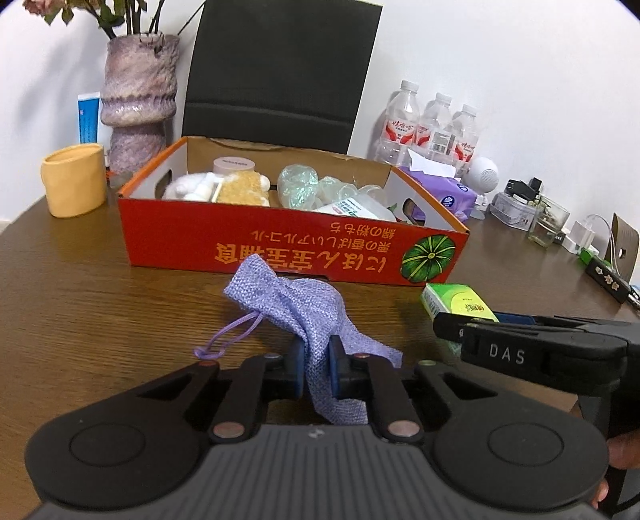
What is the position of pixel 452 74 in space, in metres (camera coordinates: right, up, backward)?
(0.273, 0.393, -0.463)

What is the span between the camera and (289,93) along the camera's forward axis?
14.30 inches

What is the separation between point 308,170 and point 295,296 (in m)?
0.267

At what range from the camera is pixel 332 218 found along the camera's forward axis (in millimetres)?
235

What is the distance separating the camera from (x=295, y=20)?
0.989 feet

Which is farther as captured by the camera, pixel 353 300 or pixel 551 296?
pixel 551 296

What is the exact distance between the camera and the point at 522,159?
1.929ft

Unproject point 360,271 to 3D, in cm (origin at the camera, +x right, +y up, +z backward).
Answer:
(4.0, -0.1, -27.5)

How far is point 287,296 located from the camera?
0.501 ft

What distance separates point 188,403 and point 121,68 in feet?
1.507

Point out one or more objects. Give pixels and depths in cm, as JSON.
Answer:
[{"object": "lilac woven drawstring pouch", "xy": [308, 308], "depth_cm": 15.4}, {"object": "brown wood-grain tabletop", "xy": [80, 304], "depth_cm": 18.5}]

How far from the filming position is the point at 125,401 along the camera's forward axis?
0.201 feet

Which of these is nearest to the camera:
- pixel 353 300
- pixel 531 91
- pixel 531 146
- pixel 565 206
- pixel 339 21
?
pixel 353 300

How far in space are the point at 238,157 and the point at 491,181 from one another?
1.643 feet

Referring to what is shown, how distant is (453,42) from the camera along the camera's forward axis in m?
0.420

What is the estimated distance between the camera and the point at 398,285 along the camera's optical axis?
0.295 meters

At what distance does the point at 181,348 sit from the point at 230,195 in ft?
0.515

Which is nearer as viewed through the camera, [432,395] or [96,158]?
[432,395]
